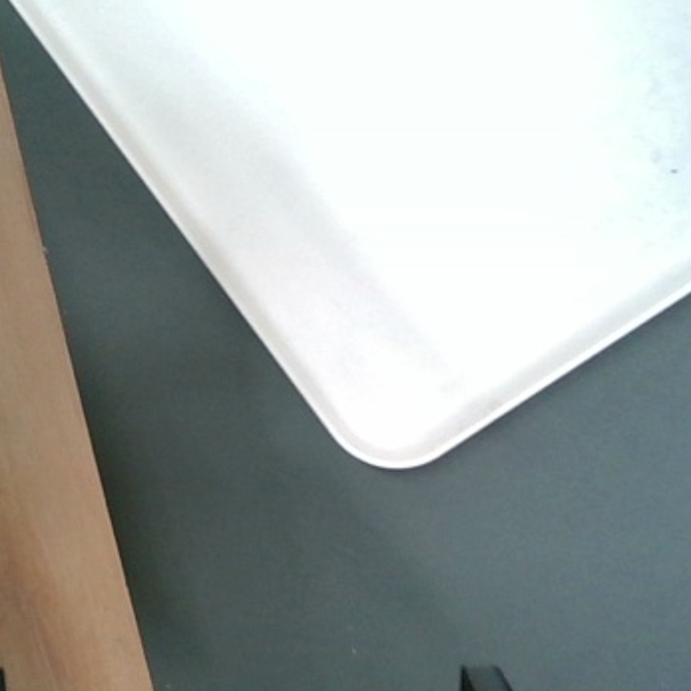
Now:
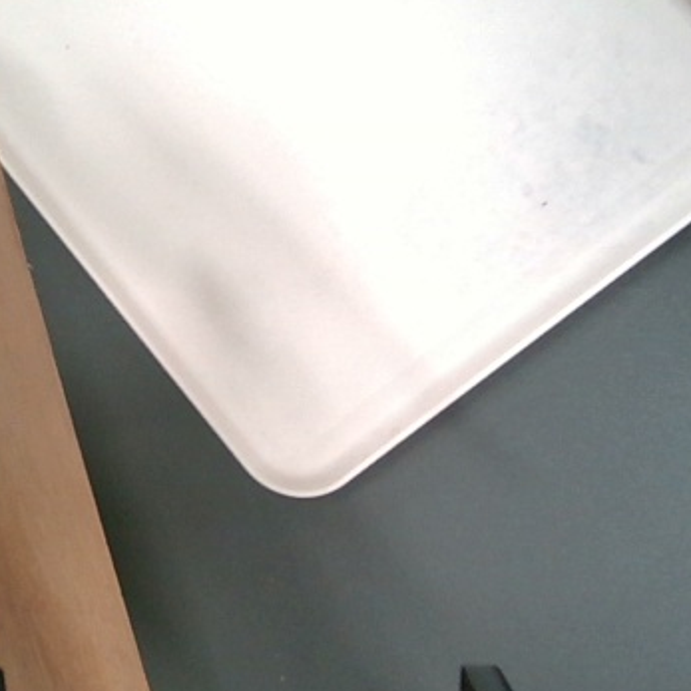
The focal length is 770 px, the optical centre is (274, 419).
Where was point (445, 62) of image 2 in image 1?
[577, 14]
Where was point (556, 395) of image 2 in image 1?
[668, 374]
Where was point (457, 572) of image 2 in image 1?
[546, 552]
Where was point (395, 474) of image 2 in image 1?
[489, 449]
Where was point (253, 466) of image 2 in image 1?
[341, 433]
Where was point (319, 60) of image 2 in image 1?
[439, 7]
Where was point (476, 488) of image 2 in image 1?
[575, 467]
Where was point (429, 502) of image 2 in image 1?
[522, 479]
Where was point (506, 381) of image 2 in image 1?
[616, 357]
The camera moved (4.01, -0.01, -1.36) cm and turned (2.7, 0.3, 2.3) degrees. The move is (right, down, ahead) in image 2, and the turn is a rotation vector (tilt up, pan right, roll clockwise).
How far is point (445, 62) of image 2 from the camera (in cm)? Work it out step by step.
Match in image 1: (577, 14)
Lens distortion: small
Corrected for the turn = (577, 14) rotated by (-2.7, -0.3, -2.3) degrees = (550, 49)
Shift in x = 550 - 445 = 105 px
Pixels from centre = 550 - 274 = 276 px
Depth = (focal length * move right - pixels from centre * move ahead) / shift = (770 * 4.01 - 276 * (-1.36)) / 105 = (3087.7 - (-375.36)) / 105 = 3463.06 / 105 = 33.0 cm
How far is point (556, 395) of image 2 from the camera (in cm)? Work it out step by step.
Match in image 1: (668, 374)
Lens distortion: small
Corrected for the turn = (668, 374) rotated by (-2.7, -0.3, -2.3) degrees = (661, 395)
Shift in x = 661 - 556 = 105 px
Pixels from centre = 661 - 274 = 387 px
Depth = (focal length * move right - pixels from centre * move ahead) / shift = (770 * 4.01 - 387 * (-1.36)) / 105 = (3087.7 - (-526.32)) / 105 = 3614.02 / 105 = 34.4 cm
